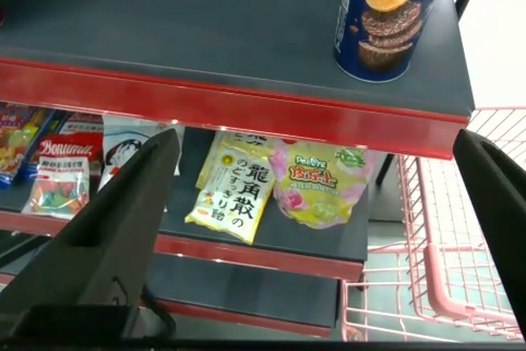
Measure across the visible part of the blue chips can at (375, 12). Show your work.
Actual size ≈ 6.2 cm
Edges: (339, 6), (424, 22)
Apparent size = sqrt((424 - 339)^2 + (22 - 6)^2) = 86 px
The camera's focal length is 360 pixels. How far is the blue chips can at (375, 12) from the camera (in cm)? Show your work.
Depth = focal length * actual size / apparent size = 360 * 6.2 / 86 = 26.0 cm
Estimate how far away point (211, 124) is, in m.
0.310
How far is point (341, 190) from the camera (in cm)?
57.2
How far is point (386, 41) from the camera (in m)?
0.259
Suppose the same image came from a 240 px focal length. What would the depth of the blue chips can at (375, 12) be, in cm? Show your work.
Depth = focal length * actual size / apparent size = 240 * 6.2 / 86 = 17.3 cm
